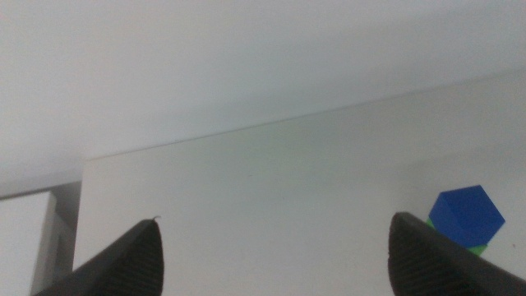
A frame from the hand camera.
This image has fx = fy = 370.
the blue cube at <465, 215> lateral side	right
